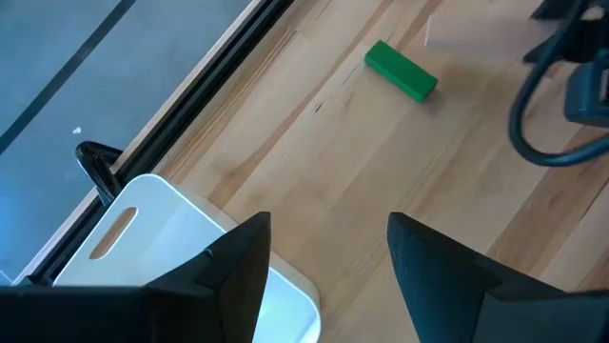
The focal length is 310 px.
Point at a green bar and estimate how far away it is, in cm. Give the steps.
Position in the image: (402, 70)
Edges: (369, 49), (429, 92)
Span in the image = sqrt((429 - 369)**2 + (92 - 49)**2) = 74 px
Actual span ~ 7.5 cm
Distance from the camera = focal length * actual span / span in the image = 310 * 7.5 / 74 = 31.4 cm
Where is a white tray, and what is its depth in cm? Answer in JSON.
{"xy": [181, 237], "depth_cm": 32.3}
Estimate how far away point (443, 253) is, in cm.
7.4
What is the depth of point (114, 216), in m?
0.26
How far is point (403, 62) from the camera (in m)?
0.31
